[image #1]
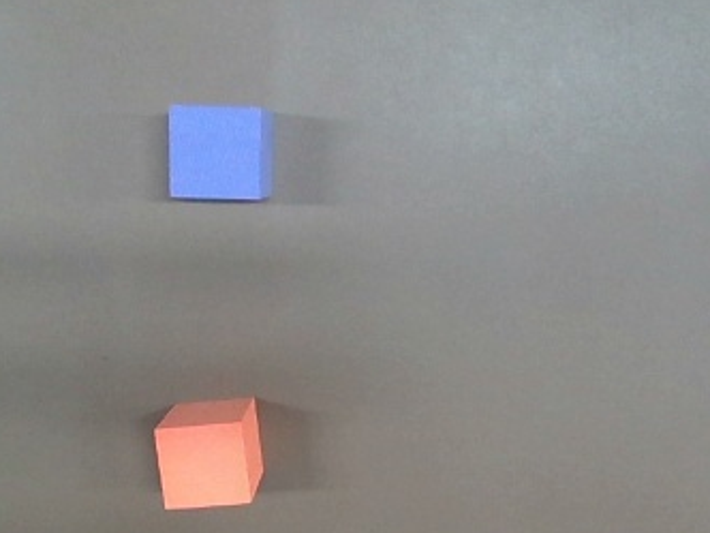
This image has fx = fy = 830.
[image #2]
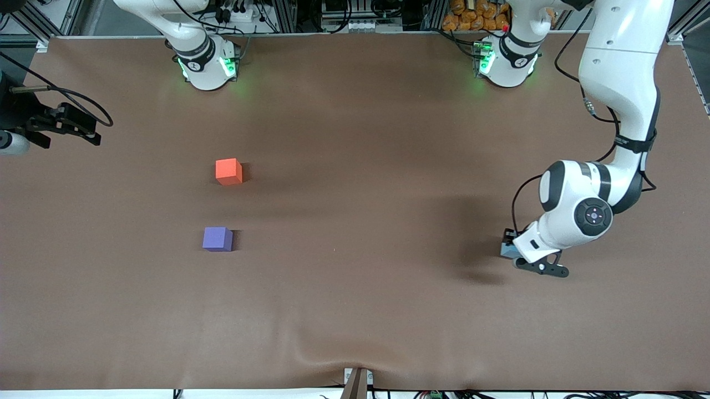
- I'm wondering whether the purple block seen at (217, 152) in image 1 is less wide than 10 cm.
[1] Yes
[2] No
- 1
